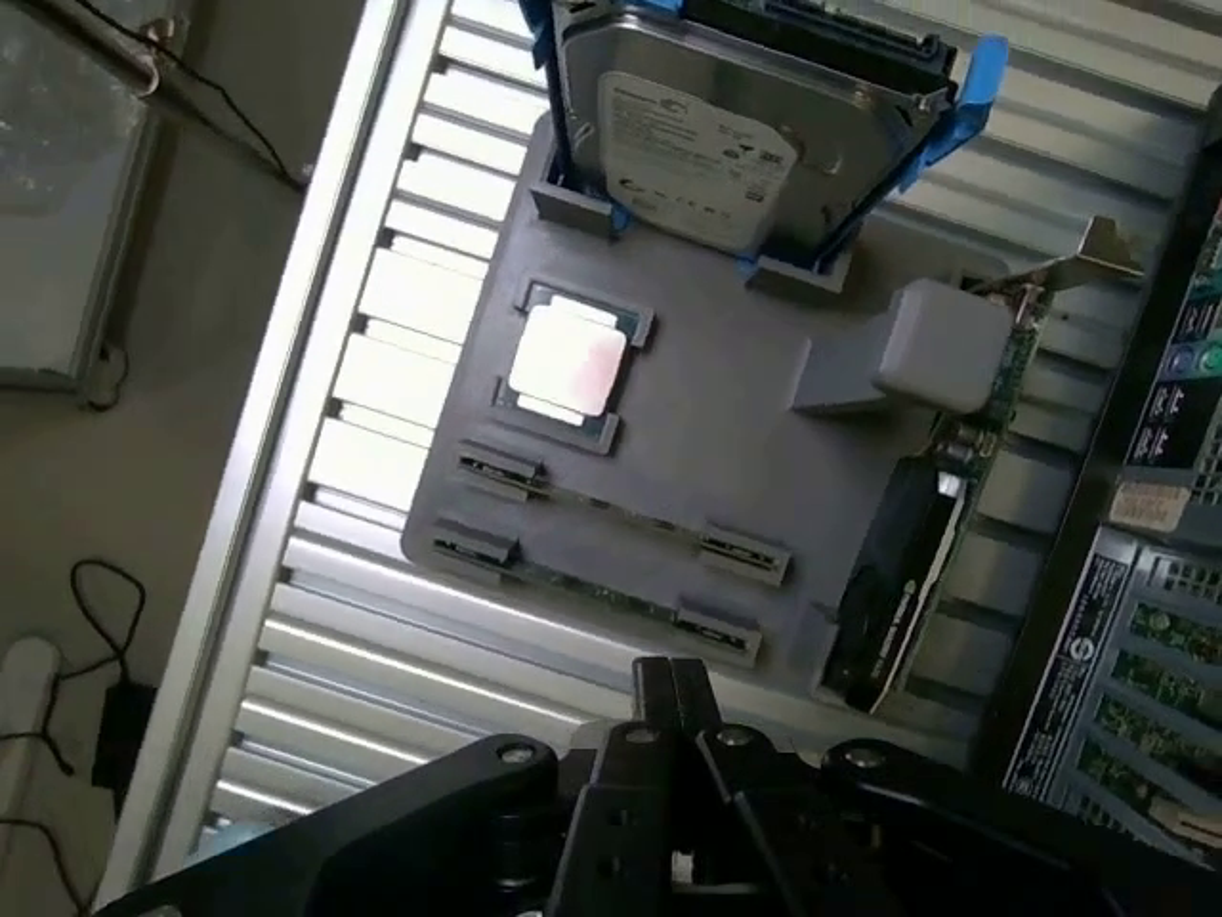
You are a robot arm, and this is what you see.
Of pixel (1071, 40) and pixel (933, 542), pixel (1071, 40) is lower.
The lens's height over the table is 13.4 in.
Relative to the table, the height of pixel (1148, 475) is 1.5 in.
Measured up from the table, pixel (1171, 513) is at 2.3 in.
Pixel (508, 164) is 0.0 in above the table.
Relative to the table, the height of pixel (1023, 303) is 3.4 in.
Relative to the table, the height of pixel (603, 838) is 10.3 in.
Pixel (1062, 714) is 1.0 in above the table.
